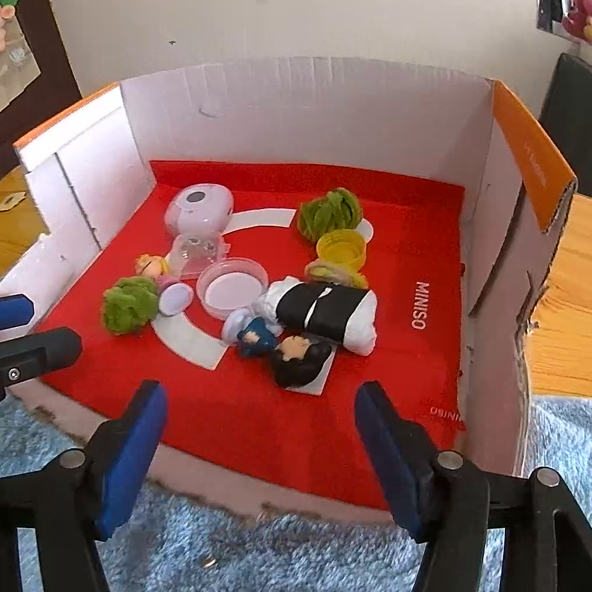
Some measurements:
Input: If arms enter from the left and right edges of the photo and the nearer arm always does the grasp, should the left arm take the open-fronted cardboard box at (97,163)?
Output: yes
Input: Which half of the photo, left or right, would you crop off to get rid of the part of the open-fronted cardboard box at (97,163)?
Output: left
